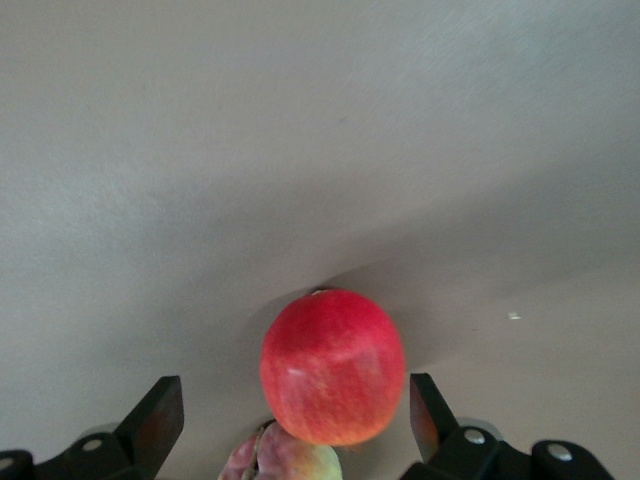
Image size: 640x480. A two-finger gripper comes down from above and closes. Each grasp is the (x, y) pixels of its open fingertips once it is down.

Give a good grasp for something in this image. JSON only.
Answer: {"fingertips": [[247, 352], [417, 365]]}

